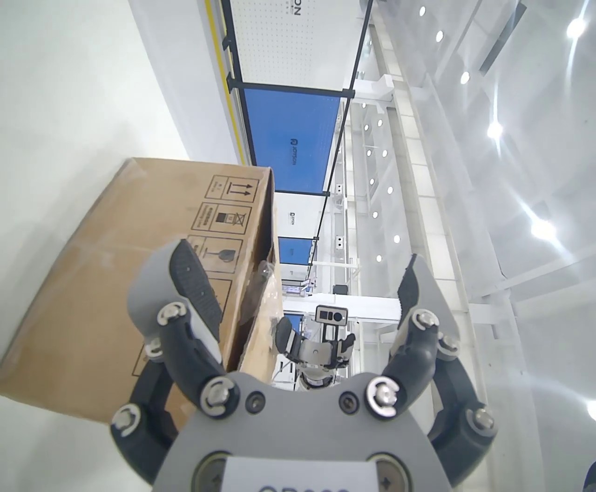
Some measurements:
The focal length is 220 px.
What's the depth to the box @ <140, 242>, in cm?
18.3cm
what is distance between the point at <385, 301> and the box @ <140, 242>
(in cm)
602.9cm
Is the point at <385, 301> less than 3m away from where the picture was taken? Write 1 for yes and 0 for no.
0
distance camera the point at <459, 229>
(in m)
5.179m
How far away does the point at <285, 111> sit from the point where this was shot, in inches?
87.1in
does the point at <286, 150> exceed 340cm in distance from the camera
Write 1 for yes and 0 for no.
0
